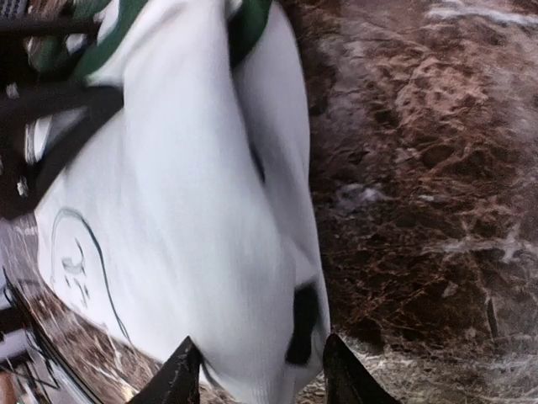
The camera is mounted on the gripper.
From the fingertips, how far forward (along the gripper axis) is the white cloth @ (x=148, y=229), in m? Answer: 0.047
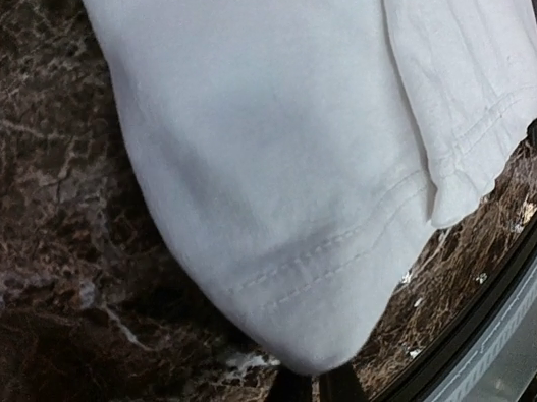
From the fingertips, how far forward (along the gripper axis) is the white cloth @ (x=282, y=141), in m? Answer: 0.016
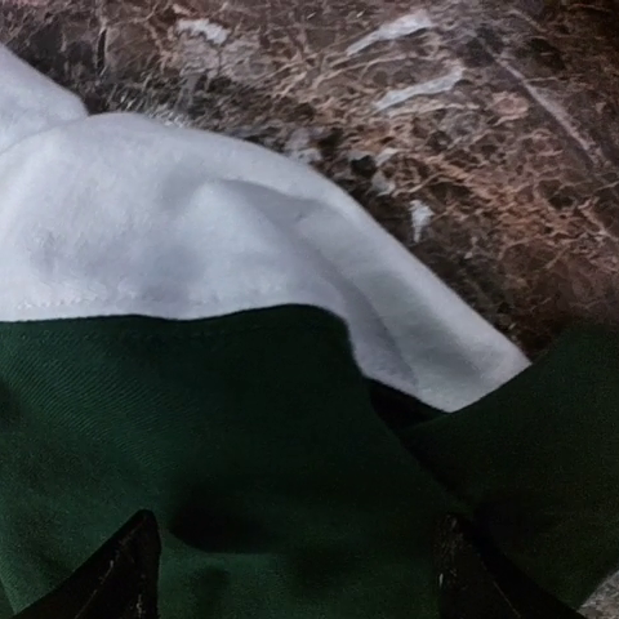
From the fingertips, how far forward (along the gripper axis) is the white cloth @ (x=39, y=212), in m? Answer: 0.020
